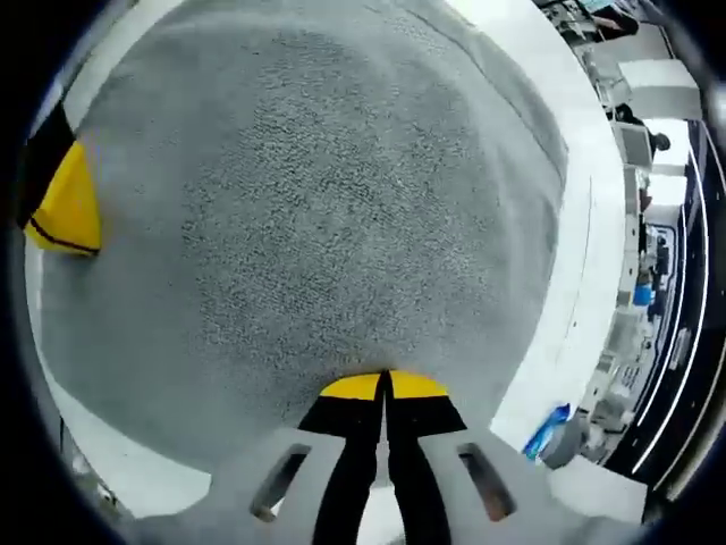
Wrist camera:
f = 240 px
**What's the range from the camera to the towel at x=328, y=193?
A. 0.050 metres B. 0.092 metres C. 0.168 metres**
B

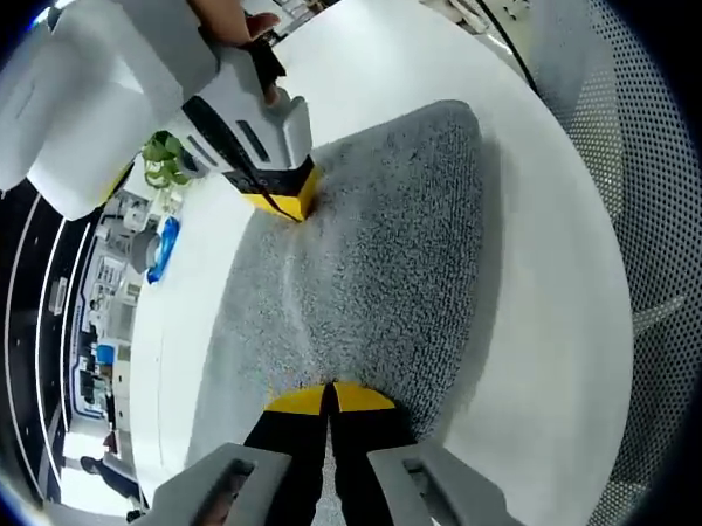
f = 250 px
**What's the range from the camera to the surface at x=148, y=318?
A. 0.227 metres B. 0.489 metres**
B

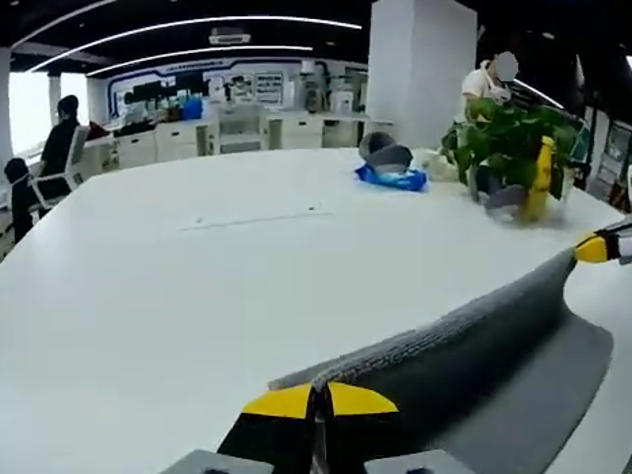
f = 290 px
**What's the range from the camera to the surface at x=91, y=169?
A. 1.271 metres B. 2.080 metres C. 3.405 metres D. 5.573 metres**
B

